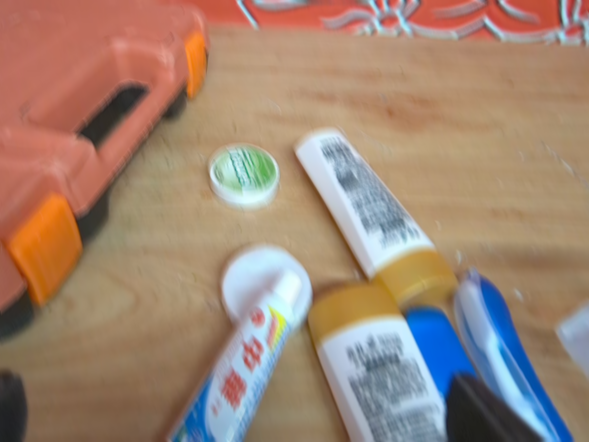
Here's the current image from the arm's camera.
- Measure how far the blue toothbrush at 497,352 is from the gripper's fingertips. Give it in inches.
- 5.7 inches
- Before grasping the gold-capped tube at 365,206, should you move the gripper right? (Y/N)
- Y
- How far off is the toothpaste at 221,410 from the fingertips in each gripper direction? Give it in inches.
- Left: 0.3 inches; down: 2.5 inches; forward: 1.5 inches
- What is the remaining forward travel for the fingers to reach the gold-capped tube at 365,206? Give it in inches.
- 5.3 inches
